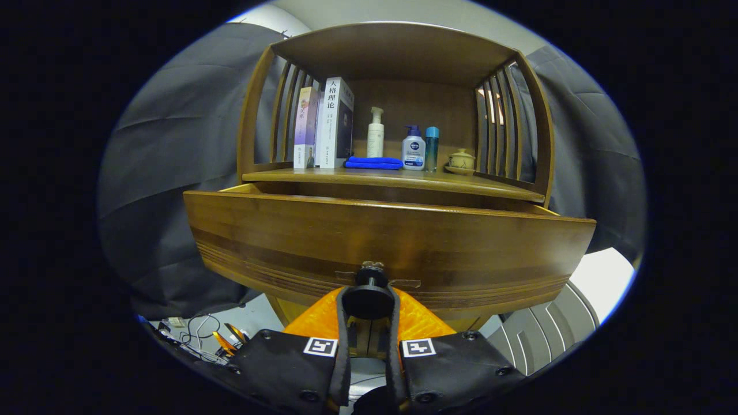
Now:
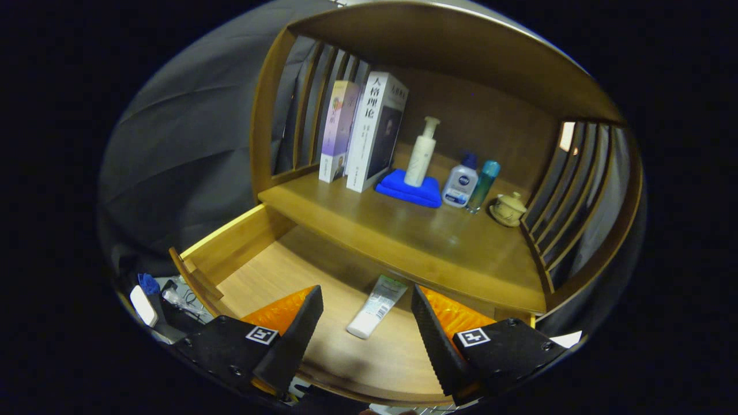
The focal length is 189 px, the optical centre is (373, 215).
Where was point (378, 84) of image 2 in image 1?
[334, 85]
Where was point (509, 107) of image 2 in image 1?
[433, 92]
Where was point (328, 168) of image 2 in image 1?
[302, 155]
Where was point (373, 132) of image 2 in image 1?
[336, 119]
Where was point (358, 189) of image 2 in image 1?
[331, 166]
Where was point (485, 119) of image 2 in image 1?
[416, 106]
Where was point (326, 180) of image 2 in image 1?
[301, 166]
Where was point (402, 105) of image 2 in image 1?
[351, 106]
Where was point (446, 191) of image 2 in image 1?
[404, 158]
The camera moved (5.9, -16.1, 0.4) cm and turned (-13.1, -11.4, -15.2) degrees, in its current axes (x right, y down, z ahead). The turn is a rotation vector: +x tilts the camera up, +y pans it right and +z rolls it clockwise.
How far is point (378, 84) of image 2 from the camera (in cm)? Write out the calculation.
In image 1: (334, 85)
Lens distortion: too large to triangulate
Depth ≈ 23.8 cm
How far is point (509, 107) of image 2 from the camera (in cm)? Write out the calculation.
In image 1: (433, 92)
Lens distortion: too large to triangulate
Depth ≈ 29.4 cm
